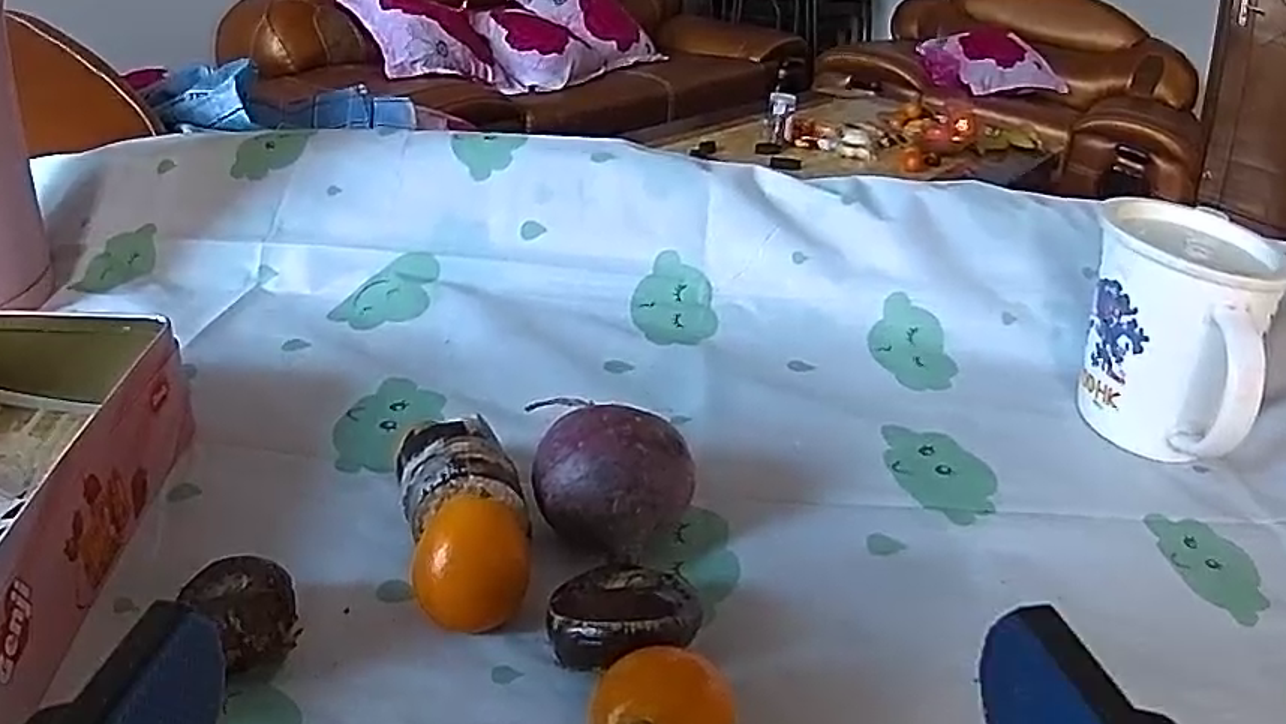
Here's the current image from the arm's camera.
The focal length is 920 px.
**How much jaw opening does the purple fruit at (607, 474) require, in cm? No need to be exact.**
5 centimeters

**Need the closer of the big orange at (658, 711) and the purple fruit at (607, 474) to the camera.**
the big orange

